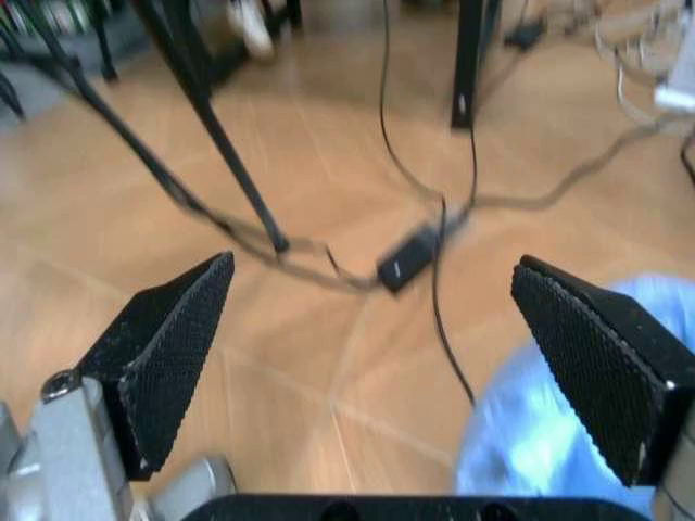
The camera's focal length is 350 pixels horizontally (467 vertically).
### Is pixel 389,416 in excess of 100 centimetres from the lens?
No.

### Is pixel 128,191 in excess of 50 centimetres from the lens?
Yes.

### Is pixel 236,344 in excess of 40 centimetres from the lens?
Yes.

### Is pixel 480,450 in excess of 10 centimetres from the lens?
Yes.

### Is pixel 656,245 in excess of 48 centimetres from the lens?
Yes.

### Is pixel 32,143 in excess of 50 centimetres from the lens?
Yes.

